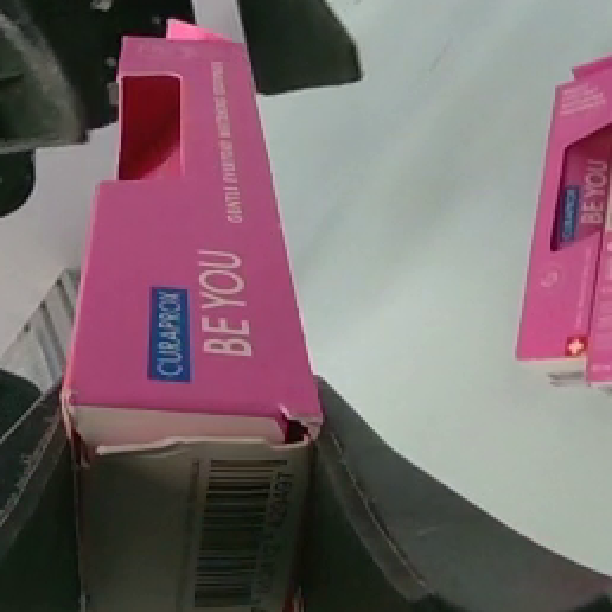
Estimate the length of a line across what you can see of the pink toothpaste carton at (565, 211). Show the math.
Actual span: about 3.1 cm
Edge pixels: (539, 206), (604, 219)
Span in the image = sqrt((604 - 539)^2 + (219 - 206)^2) = 66 px
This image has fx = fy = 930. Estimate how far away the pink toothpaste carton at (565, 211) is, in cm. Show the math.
Distance from the camera = focal length * actual span / span in the image = 930 * 3.1 / 66 = 43.7 cm
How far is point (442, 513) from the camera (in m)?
0.086
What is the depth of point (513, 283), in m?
0.495
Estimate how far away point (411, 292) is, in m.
0.553
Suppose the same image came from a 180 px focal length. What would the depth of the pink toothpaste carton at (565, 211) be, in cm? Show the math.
Distance from the camera = focal length * actual span / span in the image = 180 * 3.1 / 66 = 8.5 cm
